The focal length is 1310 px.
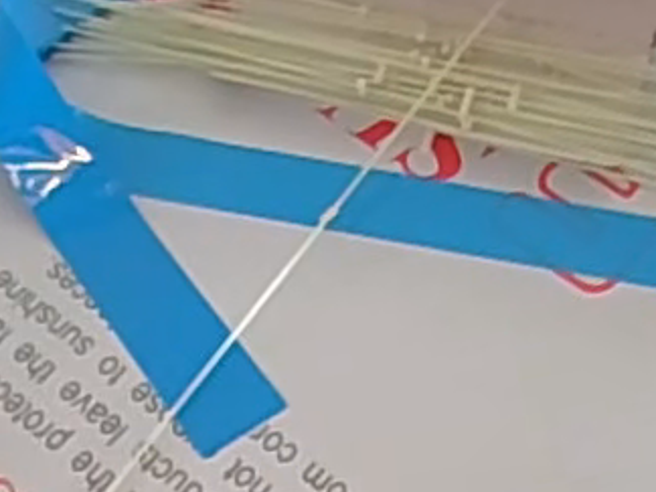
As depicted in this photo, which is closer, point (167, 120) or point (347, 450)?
point (347, 450)

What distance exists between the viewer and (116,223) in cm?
59.9

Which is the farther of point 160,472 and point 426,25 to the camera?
point 426,25

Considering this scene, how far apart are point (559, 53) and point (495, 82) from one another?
45 millimetres

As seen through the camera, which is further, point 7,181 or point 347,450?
point 7,181

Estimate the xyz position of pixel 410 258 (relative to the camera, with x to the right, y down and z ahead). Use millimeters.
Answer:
(37, 5, 580)

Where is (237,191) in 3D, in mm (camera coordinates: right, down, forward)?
(-41, -25, 601)

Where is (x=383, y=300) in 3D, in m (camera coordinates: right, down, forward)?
(0.024, 0.024, 0.570)

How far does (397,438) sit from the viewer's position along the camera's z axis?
537mm

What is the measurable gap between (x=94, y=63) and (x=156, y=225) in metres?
0.094

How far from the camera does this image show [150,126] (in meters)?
0.624

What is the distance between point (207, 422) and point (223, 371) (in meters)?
0.024

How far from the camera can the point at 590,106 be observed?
0.616 meters

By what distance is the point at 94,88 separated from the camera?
627 mm

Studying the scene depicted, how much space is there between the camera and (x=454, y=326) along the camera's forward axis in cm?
56.4

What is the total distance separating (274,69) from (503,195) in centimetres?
12.7

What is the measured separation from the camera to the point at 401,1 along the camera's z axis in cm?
65.7

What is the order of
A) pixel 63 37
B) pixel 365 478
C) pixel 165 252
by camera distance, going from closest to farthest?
1. pixel 365 478
2. pixel 165 252
3. pixel 63 37

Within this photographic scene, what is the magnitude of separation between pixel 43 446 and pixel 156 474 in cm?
4.8

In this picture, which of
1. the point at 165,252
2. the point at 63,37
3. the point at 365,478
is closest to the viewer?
the point at 365,478

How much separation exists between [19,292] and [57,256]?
23 mm

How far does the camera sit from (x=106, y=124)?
2.040ft

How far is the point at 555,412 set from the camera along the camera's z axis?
1.775 ft
